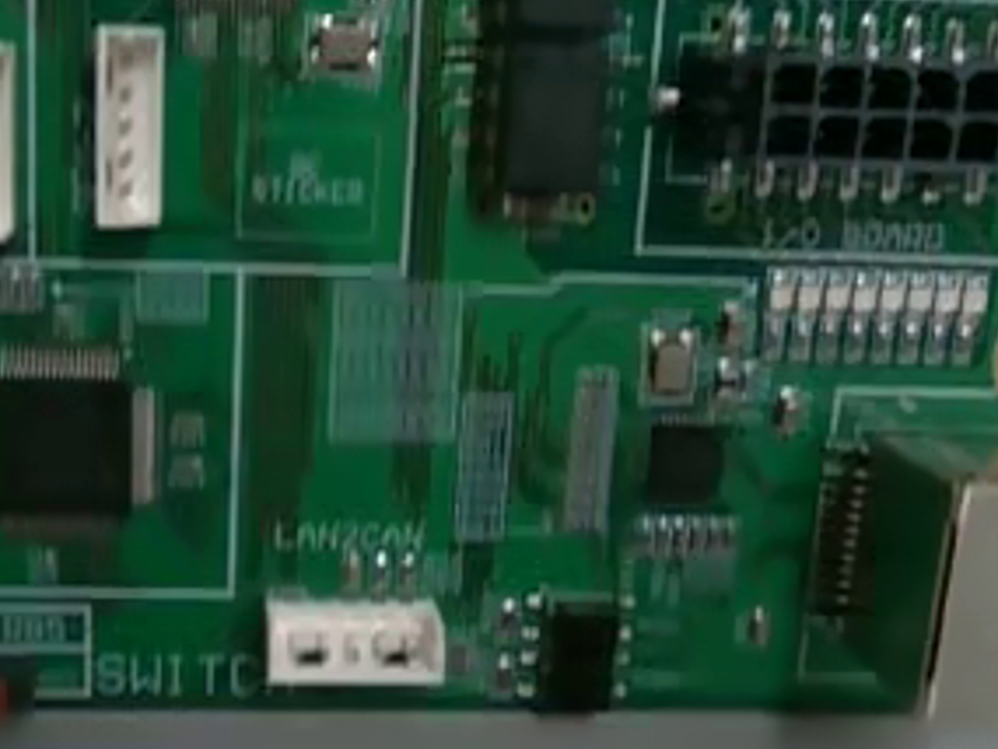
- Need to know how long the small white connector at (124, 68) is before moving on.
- 13 millimetres
